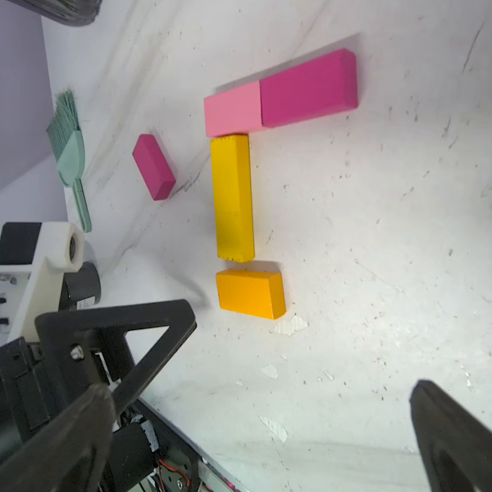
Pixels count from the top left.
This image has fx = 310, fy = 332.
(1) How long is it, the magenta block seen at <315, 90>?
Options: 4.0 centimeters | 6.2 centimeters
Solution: 6.2 centimeters
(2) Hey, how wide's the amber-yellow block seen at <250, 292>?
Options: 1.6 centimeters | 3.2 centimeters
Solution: 3.2 centimeters
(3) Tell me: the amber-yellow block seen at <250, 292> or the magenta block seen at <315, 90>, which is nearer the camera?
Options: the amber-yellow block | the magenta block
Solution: the magenta block
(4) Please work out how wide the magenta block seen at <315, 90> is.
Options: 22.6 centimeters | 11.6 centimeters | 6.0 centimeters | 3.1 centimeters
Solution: 3.1 centimeters
